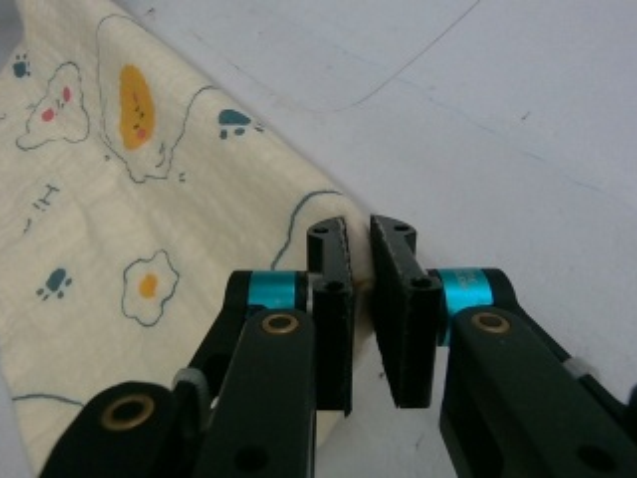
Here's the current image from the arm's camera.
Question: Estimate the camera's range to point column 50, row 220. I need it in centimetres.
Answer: 19.9 cm.

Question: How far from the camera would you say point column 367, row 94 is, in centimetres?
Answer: 18.3 cm.

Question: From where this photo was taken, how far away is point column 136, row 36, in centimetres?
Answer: 19.8 cm.

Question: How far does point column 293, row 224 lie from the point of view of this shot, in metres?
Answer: 0.126 m.

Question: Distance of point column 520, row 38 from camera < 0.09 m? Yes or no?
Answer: No.

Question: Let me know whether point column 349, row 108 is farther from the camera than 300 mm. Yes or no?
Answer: No.

